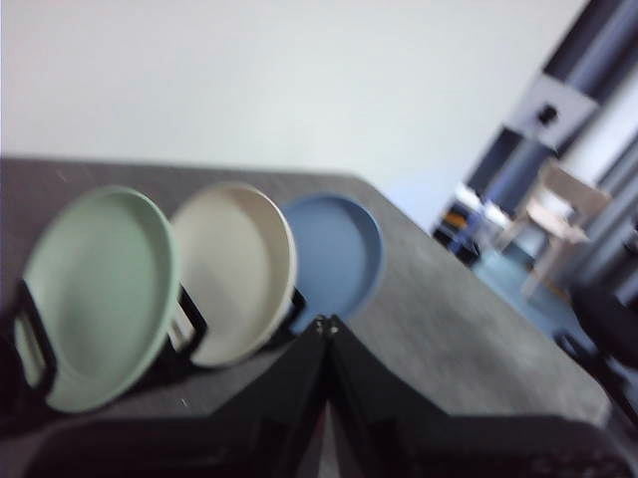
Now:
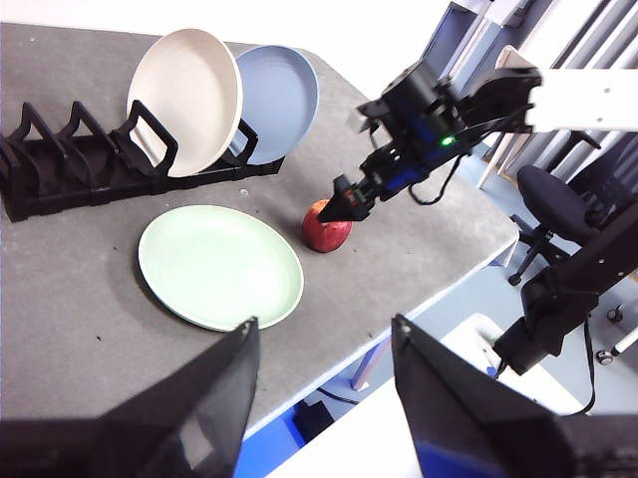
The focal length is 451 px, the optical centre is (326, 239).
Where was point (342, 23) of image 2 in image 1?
[392, 148]
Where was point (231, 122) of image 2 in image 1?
[279, 306]
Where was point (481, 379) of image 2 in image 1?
on the gripper
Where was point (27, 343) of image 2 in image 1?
out of view
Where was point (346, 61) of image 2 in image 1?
[393, 183]
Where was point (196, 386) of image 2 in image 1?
on the gripper
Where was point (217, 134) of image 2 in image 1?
[260, 314]
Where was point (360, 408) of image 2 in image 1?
out of view
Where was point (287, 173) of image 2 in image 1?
hidden
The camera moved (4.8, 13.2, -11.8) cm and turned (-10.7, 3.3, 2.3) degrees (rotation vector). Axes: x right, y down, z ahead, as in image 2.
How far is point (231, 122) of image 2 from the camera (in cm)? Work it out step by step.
In image 1: (279, 306)
Lens distortion: small
Without the rotation = (279, 306) rotated by (10.7, -3.3, -2.3) degrees = (254, 224)
Parallax in y = 224 - 122 = 102 px
Pixels from centre = 224 - 239 = -15 px
Depth = (focal length · move down - pixels from centre · move ahead) / parallax = (451 · 13.2 - (-15) · (-11.8)) / 102 = (5953.2 - 177) / 102 = 5776.2 / 102 = 56.6 cm
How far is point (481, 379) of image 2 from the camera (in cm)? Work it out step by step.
In image 1: it moves with the camera, so can't triangulate
Estimated depth ≈ 9.2 cm
